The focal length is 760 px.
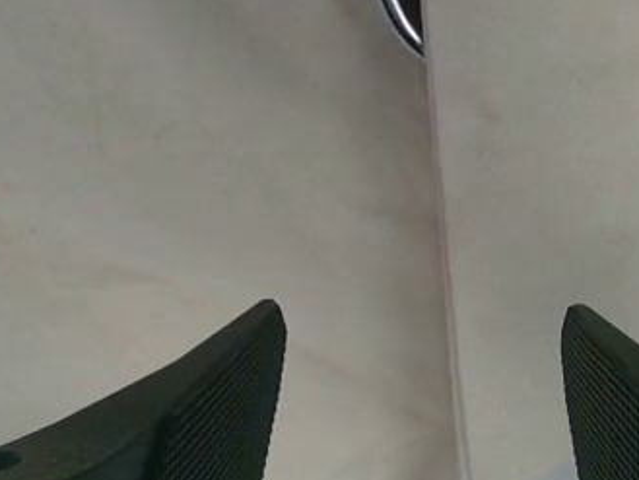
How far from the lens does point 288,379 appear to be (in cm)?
29.7

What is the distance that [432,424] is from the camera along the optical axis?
0.309 meters

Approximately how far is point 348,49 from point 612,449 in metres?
0.147

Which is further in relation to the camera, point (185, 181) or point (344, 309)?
point (344, 309)

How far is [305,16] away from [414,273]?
0.320ft

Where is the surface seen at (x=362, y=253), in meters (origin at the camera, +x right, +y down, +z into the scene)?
(0.015, 0.005, 0.261)

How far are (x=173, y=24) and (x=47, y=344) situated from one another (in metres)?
0.133

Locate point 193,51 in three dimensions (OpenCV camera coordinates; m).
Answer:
(-0.036, -0.054, 0.223)

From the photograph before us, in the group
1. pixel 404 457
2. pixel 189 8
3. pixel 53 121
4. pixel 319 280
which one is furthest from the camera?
pixel 404 457

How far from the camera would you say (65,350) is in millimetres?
290

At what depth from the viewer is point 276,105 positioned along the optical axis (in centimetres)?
23.2

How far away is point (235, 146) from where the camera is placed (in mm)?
240

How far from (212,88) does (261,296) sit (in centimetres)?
7.9

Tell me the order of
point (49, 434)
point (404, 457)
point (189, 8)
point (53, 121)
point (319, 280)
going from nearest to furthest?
1. point (49, 434)
2. point (189, 8)
3. point (53, 121)
4. point (319, 280)
5. point (404, 457)

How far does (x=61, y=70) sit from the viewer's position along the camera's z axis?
0.749 ft

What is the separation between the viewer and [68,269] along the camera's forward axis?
26.9 centimetres

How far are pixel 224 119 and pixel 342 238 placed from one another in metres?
0.056

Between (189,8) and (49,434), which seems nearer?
(49,434)

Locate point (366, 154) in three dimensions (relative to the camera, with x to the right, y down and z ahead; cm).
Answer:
(1.5, -2.7, 24.0)

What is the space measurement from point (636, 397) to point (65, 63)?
0.188 meters

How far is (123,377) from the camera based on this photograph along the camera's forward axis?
0.297m

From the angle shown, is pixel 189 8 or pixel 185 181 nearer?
pixel 189 8

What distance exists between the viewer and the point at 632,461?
9.7 cm
